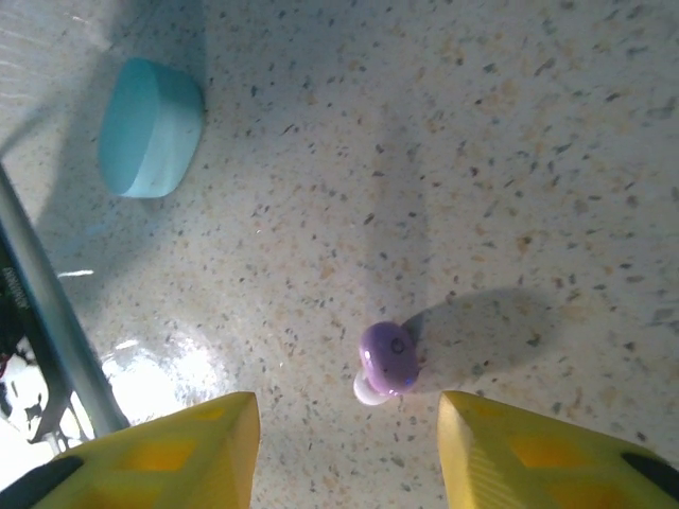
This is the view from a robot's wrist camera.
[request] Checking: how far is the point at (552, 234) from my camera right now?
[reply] about 10 centimetres
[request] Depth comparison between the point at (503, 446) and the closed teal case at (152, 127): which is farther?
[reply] the closed teal case at (152, 127)
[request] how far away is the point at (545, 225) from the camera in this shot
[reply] about 10 centimetres
